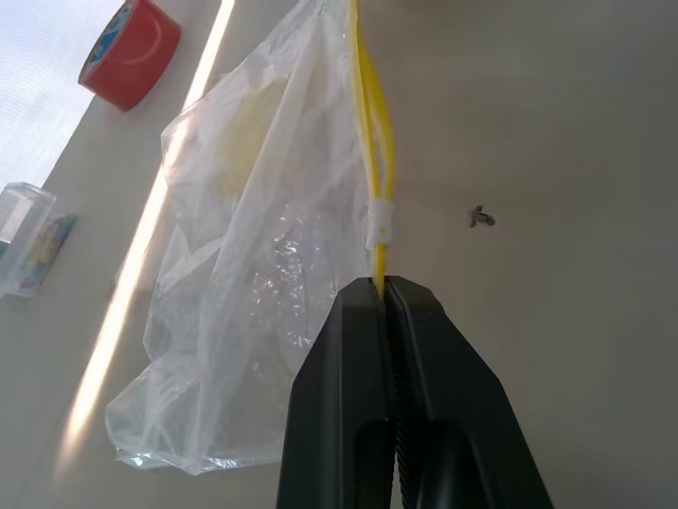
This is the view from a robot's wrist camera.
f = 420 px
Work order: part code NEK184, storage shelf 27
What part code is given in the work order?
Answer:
NEK184
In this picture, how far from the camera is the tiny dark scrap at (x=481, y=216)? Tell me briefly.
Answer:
Looks like 4.6 inches.
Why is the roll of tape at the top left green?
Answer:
It isn't green; it's red.
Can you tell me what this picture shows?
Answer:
A black gripper holds the yellow cord of a clear plastic bag over a greyish surface, with a red roll of tape and a small clear plastic box off to the left.
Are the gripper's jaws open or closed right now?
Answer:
Closed, pinching a yellow cord
